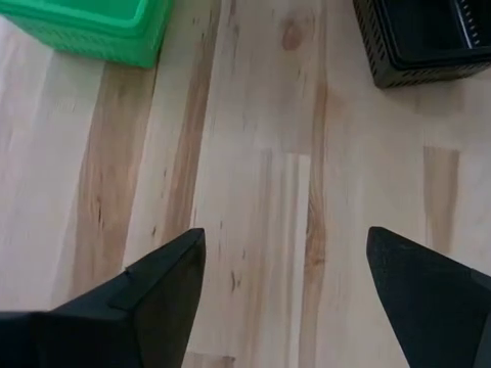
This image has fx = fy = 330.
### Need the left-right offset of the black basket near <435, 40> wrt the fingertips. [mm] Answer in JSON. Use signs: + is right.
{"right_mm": 148}

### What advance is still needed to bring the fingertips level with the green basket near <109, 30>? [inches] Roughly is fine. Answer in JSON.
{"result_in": 5}

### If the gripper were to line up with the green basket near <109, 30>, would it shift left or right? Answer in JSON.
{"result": "left"}

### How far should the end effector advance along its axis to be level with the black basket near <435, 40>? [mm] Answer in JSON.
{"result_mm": 231}

